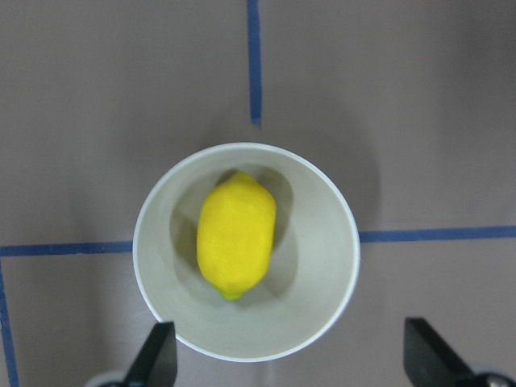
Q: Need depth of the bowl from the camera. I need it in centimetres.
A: 30.0 centimeters
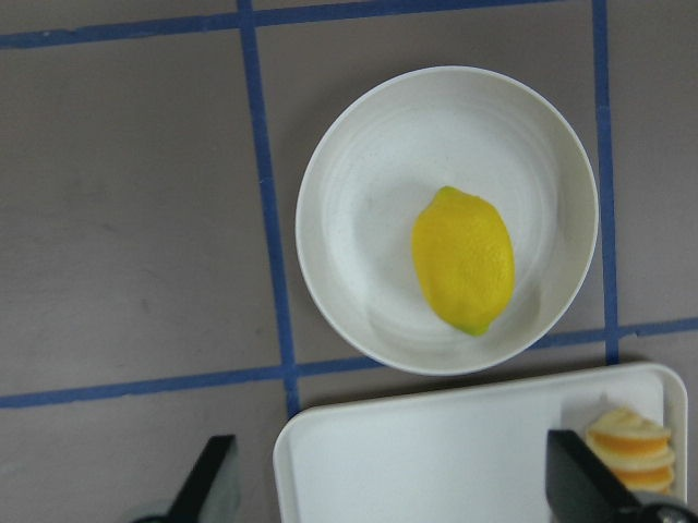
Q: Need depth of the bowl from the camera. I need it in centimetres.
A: 33.9 centimeters
